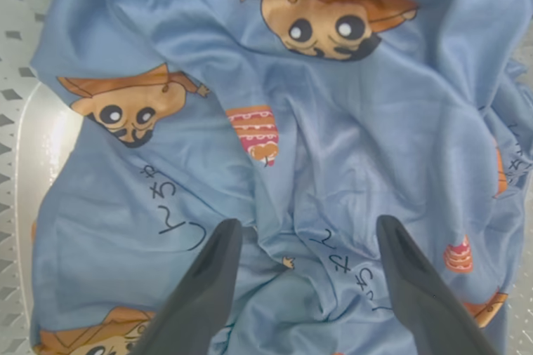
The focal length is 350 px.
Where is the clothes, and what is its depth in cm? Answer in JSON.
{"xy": [310, 130], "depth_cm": 12.0}
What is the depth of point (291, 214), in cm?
13.4
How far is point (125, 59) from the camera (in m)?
0.113
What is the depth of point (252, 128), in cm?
11.8
